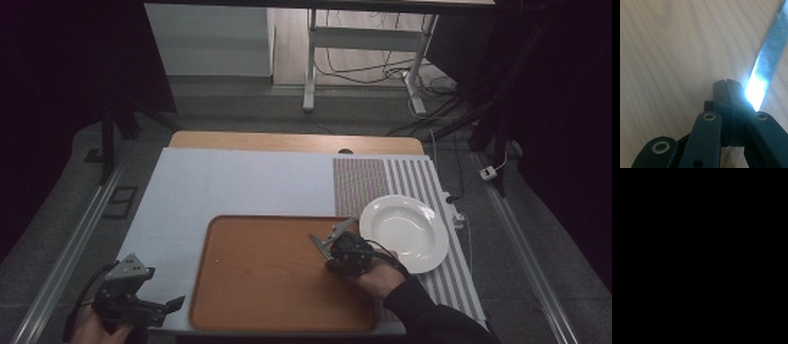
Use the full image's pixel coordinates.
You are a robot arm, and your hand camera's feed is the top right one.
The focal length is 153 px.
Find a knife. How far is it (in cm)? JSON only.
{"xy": [772, 57], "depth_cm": 11.5}
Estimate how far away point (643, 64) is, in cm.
11.9
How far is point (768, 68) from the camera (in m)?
0.11
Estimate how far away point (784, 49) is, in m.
0.12
